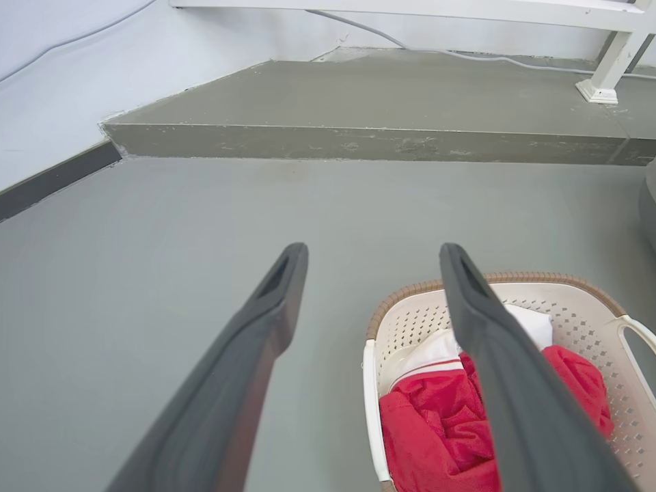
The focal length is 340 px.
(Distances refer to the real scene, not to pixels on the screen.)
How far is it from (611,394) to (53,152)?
0.885m

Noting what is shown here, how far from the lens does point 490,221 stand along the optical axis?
56.1cm

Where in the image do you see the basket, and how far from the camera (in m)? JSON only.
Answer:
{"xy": [581, 303], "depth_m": 0.349}

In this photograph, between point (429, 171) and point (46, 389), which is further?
point (429, 171)

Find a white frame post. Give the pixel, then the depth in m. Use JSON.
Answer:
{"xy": [609, 74], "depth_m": 0.605}

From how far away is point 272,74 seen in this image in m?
0.713

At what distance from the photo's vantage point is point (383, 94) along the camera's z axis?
66.1 centimetres

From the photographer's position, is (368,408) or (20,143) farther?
(20,143)

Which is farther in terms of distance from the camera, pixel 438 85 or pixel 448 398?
pixel 438 85

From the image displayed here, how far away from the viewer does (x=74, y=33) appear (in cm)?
50.3

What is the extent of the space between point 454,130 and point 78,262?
2.205ft

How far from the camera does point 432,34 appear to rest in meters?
0.760

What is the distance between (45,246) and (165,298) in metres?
0.244

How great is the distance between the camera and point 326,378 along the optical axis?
0.433 metres

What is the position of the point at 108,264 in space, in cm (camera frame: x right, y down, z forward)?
(-34.1, 2.8, 54.4)

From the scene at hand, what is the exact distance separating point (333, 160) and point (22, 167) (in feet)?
1.738

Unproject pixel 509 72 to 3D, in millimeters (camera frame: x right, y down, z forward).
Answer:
(418, -404, 708)

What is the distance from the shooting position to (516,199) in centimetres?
58.5

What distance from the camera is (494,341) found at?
0.067 metres
